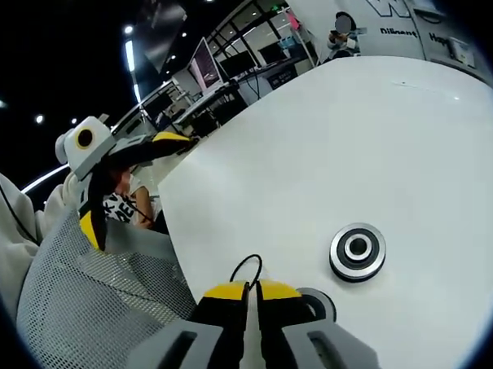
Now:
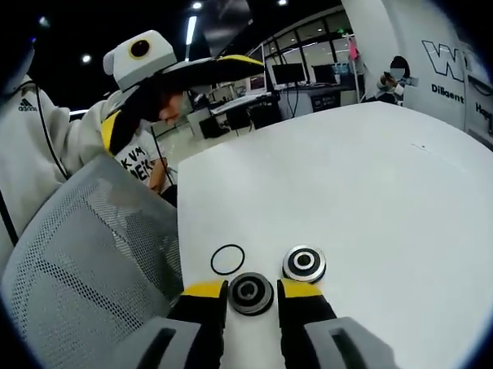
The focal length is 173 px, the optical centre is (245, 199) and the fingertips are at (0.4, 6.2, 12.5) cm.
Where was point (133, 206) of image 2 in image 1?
[125, 252]
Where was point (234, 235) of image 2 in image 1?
[247, 245]
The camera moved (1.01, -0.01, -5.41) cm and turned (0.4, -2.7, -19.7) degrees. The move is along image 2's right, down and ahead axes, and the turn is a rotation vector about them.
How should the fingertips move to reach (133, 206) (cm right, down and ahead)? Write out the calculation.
Match in image 1: (125, 252)
Lens distortion: too large to triangulate
Depth ~ 24.5 cm
Right of the camera ~ -18.8 cm
Down from the camera ~ 1.2 cm
Offset = (right, down, depth) - fingertips = (-18.8, 1.2, 24.5) - (0.4, 6.2, 12.5) = (-19.2, -5.0, 12.0) cm
Would the fingertips close on that exact spot? no
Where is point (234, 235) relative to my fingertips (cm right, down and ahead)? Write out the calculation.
Match in image 1: (247, 245)
Lens distortion: too large to triangulate
Depth ~ 22.8 cm
Right of the camera = (x - centre x) * depth / focal length = (234 - 245) * 22.8 / 173 = -1.4 cm
Down from the camera = (y - centre y) * depth / focal length = (235 - 199) * 22.8 / 173 = 4.7 cm
Offset = (right, down, depth) - fingertips = (-1.4, 4.7, 22.8) - (0.4, 6.2, 12.5) = (-1.8, -1.5, 10.3) cm
Would the fingertips close on that exact spot? no
